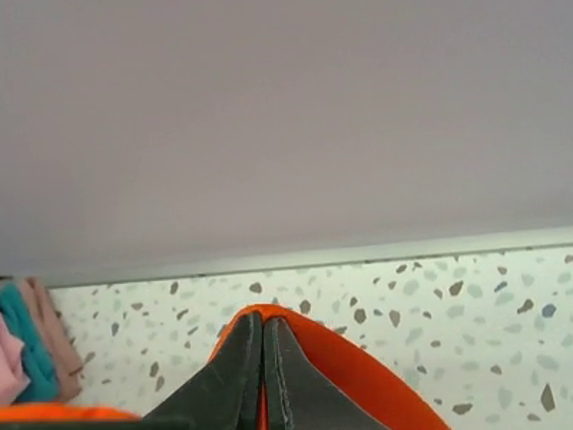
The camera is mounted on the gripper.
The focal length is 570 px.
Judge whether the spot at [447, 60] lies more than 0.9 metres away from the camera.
Nope.
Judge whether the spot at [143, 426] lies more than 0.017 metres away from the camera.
Yep.
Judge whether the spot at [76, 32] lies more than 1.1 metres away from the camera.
Nope.
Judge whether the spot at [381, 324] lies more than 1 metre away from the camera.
Nope.
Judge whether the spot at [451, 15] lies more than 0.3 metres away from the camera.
Yep.
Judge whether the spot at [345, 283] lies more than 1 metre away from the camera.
Nope.
